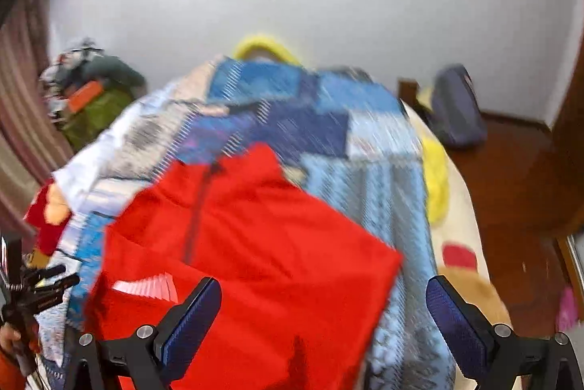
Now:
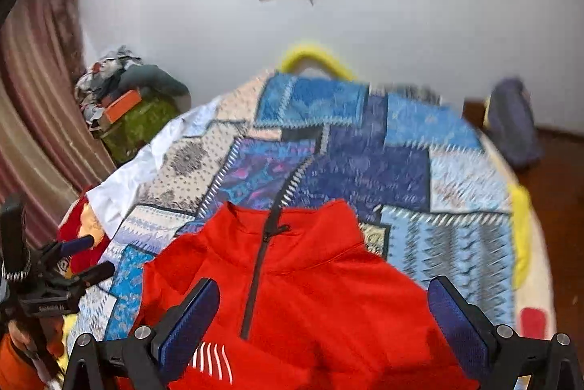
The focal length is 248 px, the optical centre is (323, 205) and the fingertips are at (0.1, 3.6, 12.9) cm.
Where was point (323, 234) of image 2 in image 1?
[251, 171]
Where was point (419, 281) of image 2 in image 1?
[334, 207]
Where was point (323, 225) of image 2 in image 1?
[251, 165]
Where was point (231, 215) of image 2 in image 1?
[180, 170]
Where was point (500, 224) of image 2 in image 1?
[412, 167]
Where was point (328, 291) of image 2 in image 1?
[255, 213]
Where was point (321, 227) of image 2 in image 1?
[249, 166]
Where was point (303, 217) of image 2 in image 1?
[237, 162]
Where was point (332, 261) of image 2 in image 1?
[256, 189]
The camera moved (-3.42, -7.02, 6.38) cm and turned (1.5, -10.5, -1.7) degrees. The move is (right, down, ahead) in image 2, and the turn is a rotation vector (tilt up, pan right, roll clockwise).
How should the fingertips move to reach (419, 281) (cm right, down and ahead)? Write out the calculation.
Same point in image 1: (334, 207)
Lens distortion: too large to triangulate
Estimated depth ≈ 25.5 cm
Right of the camera ≈ 10.9 cm
Down from the camera ≈ 8.5 cm
From the fingertips = (right, down, depth) - fingertips = (10.9, 8.5, 25.5) - (0.1, 3.6, 12.9) = (10.8, 4.9, 12.6) cm
Between the fingers? no
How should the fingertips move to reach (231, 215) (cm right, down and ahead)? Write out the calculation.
Same point in image 1: (180, 170)
Lens distortion: too large to triangulate
Estimated depth ≈ 31.9 cm
Right of the camera ≈ -12.4 cm
Down from the camera ≈ 1.4 cm
From the fingertips = (right, down, depth) - fingertips = (-12.4, 1.4, 31.9) - (0.1, 3.6, 12.9) = (-12.5, -2.2, 19.0) cm
Between the fingers? no
